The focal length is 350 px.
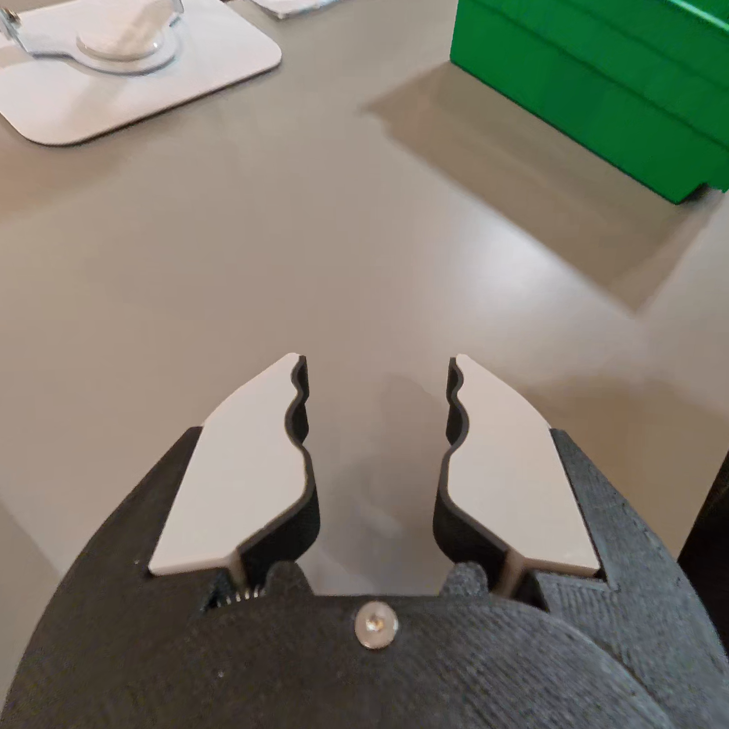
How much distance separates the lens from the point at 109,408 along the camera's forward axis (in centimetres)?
19.5

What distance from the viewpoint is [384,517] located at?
0.588 ft

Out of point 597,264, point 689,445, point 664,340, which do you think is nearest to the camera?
point 689,445

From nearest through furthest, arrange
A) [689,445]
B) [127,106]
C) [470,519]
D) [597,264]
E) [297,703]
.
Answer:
[297,703], [470,519], [689,445], [597,264], [127,106]

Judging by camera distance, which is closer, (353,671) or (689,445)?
(353,671)

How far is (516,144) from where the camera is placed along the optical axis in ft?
1.075

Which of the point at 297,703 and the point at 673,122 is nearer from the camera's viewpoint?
the point at 297,703

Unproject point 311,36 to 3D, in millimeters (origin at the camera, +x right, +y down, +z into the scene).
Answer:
(-51, -322, 375)

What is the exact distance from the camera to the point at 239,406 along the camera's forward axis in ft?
0.330

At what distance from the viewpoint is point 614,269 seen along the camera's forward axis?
0.269m

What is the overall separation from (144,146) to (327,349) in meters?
0.220

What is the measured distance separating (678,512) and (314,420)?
0.215m

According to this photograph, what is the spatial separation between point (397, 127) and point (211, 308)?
233 millimetres

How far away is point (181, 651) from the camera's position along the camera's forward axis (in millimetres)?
47

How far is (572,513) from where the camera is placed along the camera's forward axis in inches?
2.57

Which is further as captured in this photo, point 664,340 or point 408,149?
point 408,149

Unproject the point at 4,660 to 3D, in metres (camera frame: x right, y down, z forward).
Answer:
(-0.147, 0.122, 0.145)

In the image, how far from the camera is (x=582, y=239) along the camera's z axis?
282 mm

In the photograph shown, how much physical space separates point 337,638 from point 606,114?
1.371 feet

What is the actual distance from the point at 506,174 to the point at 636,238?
4.73 inches

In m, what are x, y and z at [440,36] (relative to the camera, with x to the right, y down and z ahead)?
(0.083, -0.349, 0.398)

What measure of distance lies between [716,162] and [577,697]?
1.290 feet

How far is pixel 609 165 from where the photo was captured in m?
0.327
